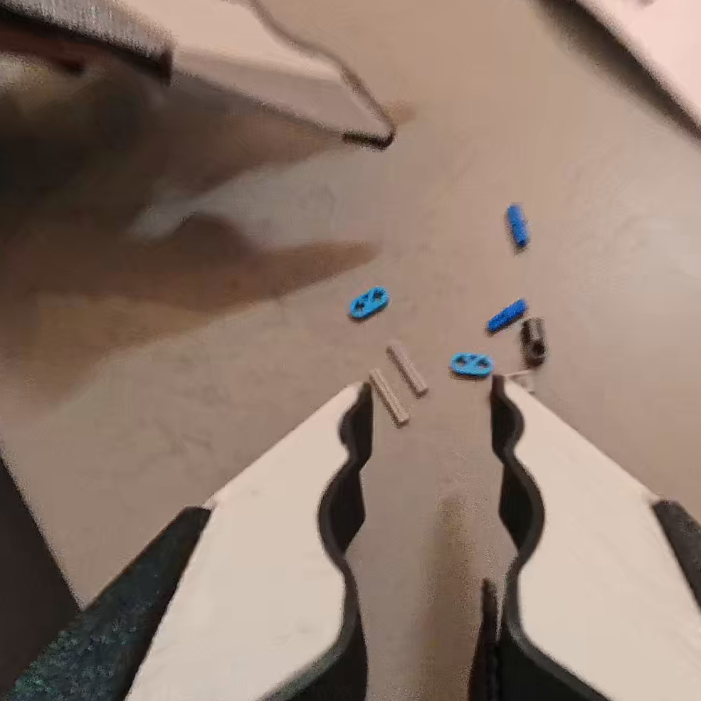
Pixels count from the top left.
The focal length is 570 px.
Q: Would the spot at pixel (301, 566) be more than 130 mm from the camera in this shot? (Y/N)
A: N.
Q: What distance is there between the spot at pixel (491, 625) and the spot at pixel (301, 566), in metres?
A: 0.13 m.
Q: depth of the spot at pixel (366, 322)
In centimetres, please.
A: 23 cm.
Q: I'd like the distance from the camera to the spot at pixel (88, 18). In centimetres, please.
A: 17 cm.
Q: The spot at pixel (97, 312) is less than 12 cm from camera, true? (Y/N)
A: N.
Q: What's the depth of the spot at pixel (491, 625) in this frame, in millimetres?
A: 180 mm.
